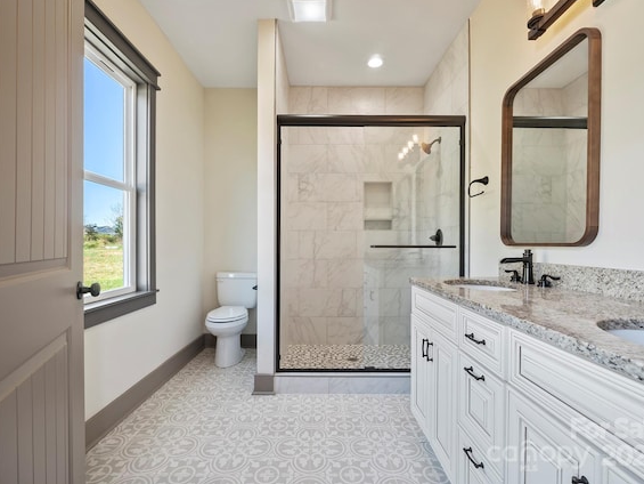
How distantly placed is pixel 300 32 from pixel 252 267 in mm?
2039

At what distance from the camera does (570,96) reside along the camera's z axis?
4.23 feet

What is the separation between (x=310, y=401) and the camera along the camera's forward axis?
2.05m

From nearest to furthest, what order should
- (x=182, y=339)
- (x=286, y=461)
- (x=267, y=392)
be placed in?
(x=286, y=461) < (x=267, y=392) < (x=182, y=339)

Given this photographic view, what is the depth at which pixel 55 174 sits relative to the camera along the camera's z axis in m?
0.82

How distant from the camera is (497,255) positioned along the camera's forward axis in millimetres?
1795

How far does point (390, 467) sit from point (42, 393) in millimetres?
1421

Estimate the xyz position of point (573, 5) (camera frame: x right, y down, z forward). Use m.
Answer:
(1.05, -0.99, 1.27)

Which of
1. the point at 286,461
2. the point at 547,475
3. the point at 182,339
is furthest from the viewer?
the point at 182,339

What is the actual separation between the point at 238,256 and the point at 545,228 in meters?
2.48

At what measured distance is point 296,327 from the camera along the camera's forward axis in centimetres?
278

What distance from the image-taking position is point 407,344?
8.51ft

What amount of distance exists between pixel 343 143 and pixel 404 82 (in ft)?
3.06

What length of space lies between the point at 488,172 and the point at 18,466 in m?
2.28

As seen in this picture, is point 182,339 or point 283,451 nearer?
point 283,451

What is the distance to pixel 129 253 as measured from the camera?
2.10 metres

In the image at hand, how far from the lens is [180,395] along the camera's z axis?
83.1 inches

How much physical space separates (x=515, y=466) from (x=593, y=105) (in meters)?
1.29

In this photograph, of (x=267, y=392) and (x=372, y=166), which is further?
(x=372, y=166)

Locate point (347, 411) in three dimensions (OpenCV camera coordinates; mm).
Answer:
(159, 1074, 1932)

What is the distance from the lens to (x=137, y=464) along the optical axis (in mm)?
1468

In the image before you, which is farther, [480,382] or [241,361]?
[241,361]

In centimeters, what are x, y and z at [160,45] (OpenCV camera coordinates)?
(-119, -145, 225)
